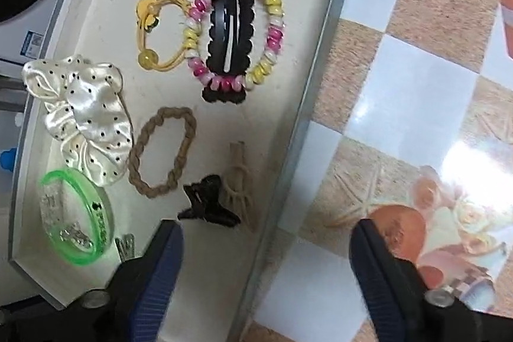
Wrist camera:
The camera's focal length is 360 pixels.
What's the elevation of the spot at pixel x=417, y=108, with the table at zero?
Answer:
About 0.000 m.
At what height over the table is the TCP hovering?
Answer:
About 0.087 m.
